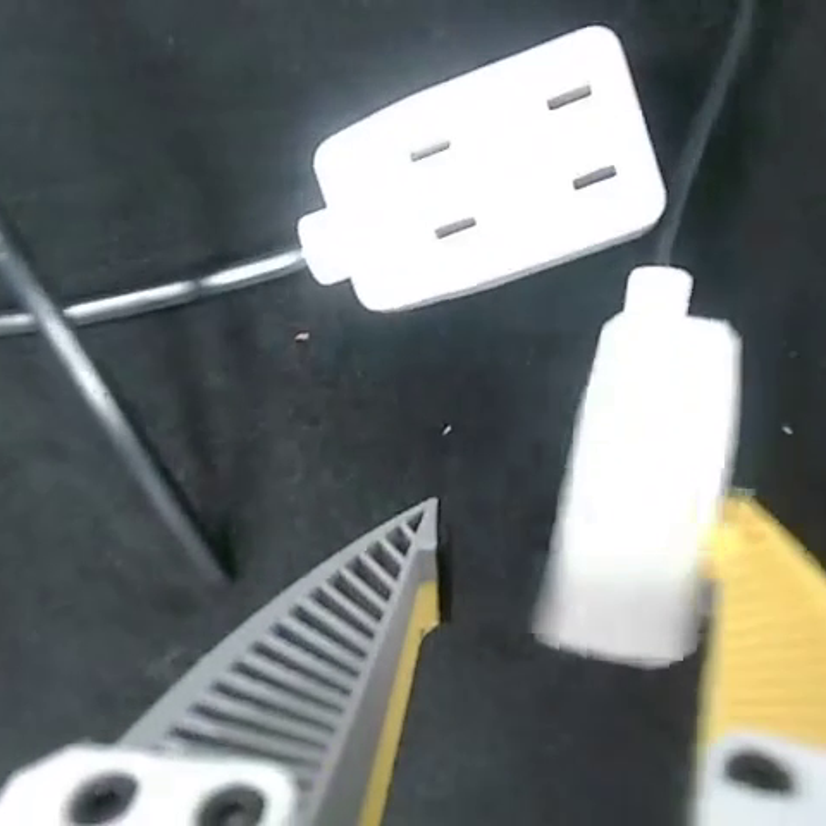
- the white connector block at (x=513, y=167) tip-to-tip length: 6 cm.
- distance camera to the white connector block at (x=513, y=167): 12 cm.
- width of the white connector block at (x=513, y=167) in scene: 3 cm.
